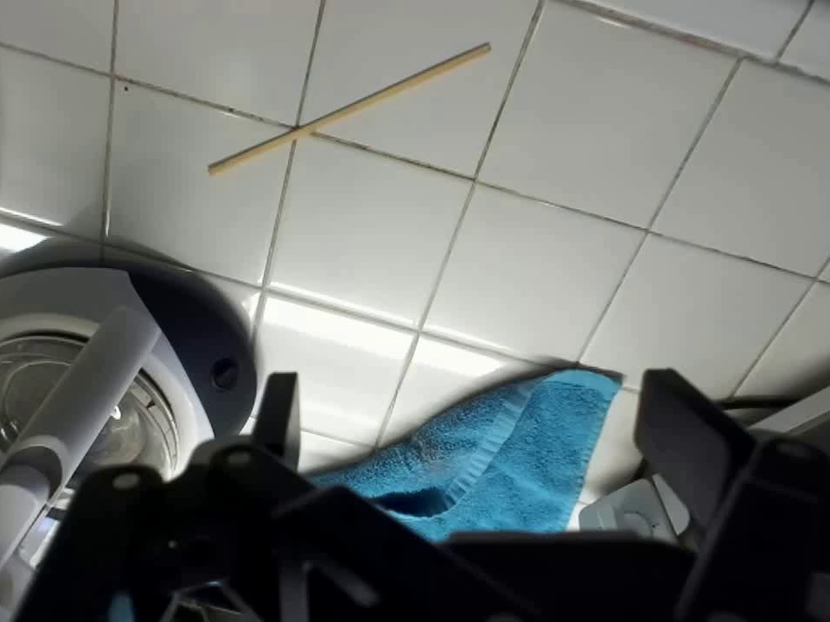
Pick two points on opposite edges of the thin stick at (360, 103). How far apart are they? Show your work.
Real span ~ 17.7 cm
Edges: (208, 171), (490, 47)
Span in the image = sqrt((490 - 208)**2 + (171 - 47)**2) = 308 px
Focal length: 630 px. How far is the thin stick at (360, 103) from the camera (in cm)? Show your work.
Distance = focal length * real span / span in the image = 630 * 17.7 / 308 = 36.2 cm
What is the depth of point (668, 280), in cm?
39.1
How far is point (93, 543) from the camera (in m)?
0.093
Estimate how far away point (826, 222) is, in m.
0.362
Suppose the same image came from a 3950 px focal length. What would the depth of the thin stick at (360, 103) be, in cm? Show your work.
Distance = focal length * real span / span in the image = 3950 * 17.7 / 308 = 227.0 cm
